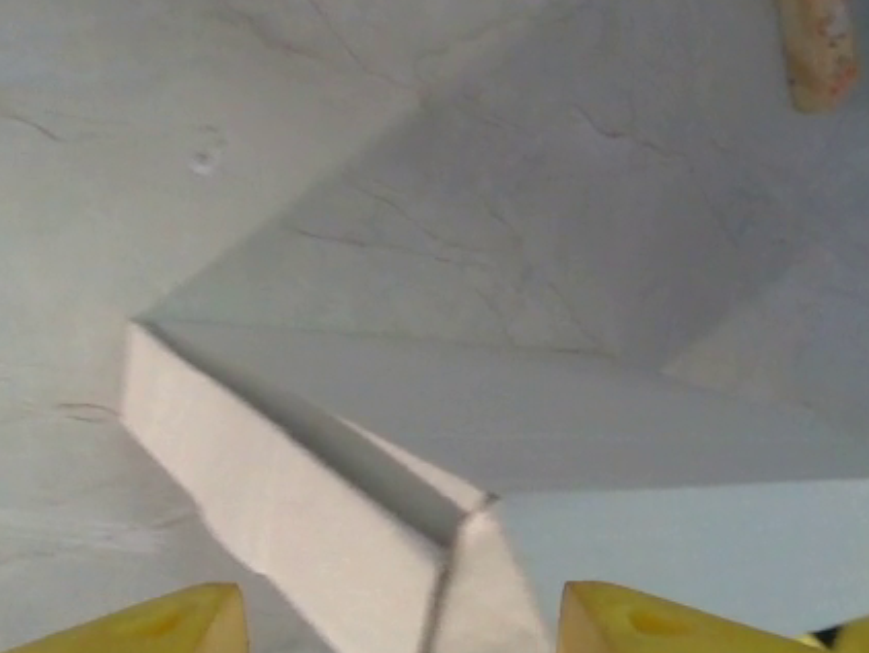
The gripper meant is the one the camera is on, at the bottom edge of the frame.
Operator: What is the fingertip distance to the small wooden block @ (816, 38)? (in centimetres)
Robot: 33.9
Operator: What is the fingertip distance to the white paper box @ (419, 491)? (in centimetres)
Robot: 3.1
